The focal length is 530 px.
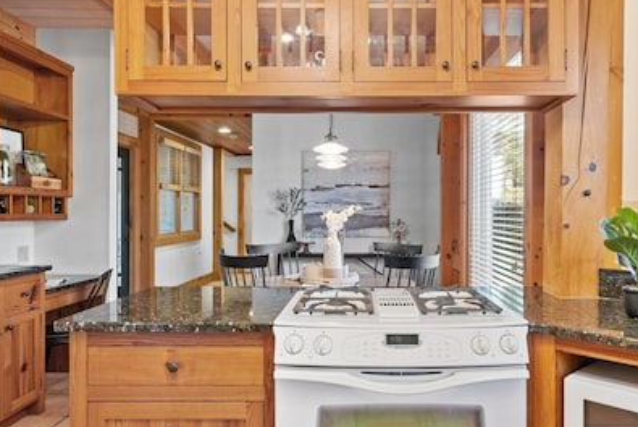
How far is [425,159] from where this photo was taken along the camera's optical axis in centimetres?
609

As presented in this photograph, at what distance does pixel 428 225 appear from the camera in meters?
6.03

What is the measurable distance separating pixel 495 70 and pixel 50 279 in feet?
11.6

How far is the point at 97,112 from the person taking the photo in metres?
4.48

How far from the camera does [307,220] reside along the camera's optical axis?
240 inches

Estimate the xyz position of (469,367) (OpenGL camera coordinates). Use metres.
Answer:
(0.45, -0.46, -1.54)

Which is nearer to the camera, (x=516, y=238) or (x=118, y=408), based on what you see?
(x=118, y=408)

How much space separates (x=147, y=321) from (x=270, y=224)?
4456 millimetres

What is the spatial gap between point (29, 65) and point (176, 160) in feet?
14.0

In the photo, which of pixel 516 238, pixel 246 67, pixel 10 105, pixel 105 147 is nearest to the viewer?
pixel 246 67

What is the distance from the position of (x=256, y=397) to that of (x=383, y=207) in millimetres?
4568

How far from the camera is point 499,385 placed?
1.54 metres

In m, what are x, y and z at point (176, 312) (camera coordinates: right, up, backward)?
(-0.48, -0.34, -1.84)

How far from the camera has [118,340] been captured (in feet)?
5.65

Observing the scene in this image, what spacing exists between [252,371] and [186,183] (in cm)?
719

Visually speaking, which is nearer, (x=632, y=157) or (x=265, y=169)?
(x=632, y=157)

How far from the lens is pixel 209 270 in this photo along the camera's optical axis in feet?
30.4

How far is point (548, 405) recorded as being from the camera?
1557 mm

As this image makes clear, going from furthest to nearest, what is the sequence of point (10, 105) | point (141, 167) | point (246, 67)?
point (141, 167) → point (10, 105) → point (246, 67)

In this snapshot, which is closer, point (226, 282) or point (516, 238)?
point (516, 238)

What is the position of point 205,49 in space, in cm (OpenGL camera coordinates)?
(-41, 60, -201)

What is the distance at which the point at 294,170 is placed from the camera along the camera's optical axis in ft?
20.3

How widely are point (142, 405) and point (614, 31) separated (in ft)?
7.16
